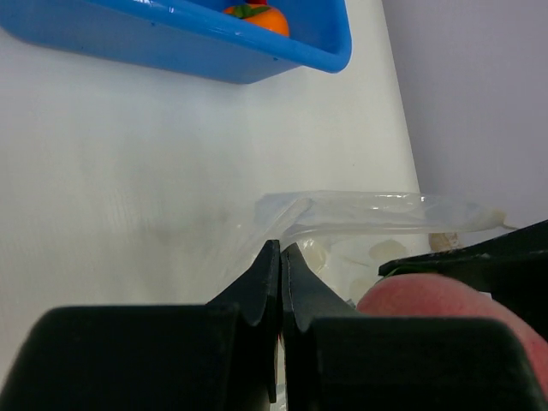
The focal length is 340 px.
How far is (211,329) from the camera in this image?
0.034 metres

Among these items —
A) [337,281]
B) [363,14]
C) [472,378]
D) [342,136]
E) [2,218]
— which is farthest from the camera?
[363,14]

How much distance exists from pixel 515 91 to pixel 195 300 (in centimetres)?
65.7

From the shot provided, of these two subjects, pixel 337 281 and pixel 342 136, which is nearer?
pixel 337 281

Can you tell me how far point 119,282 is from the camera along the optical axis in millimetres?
271

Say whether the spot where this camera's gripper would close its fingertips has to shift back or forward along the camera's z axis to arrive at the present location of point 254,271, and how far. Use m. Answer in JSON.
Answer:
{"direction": "back", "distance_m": 0.044}

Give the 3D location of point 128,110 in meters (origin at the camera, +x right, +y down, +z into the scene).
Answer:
(-0.134, -0.086, 0.297)

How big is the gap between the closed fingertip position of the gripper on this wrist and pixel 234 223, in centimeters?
21.6

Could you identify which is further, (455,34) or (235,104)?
(455,34)

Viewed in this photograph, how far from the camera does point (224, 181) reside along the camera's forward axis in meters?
0.359

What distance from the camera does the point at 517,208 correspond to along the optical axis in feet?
2.044

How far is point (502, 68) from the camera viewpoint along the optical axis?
61.2cm

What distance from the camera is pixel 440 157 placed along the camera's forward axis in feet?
2.312

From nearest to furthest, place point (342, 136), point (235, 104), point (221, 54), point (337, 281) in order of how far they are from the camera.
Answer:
1. point (221, 54)
2. point (235, 104)
3. point (337, 281)
4. point (342, 136)

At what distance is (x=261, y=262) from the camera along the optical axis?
0.376 ft

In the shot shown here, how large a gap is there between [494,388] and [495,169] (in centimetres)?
73.5

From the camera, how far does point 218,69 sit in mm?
332

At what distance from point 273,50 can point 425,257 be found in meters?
0.193

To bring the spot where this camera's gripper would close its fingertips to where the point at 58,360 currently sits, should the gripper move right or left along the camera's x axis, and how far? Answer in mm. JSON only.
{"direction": "left", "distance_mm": 22}

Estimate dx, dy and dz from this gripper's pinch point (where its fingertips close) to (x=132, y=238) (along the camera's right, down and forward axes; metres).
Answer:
(-0.125, 0.008, 0.134)

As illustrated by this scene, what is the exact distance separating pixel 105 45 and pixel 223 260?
216mm

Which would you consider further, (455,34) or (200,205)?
(455,34)

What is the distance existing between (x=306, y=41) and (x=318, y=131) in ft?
0.497

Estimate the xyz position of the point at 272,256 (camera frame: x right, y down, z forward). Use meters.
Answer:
(-0.002, 0.018, 0.121)

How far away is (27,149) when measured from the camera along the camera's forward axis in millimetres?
241

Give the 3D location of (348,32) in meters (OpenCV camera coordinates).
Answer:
(0.072, -0.177, 0.339)

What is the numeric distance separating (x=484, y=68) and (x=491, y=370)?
0.760 meters
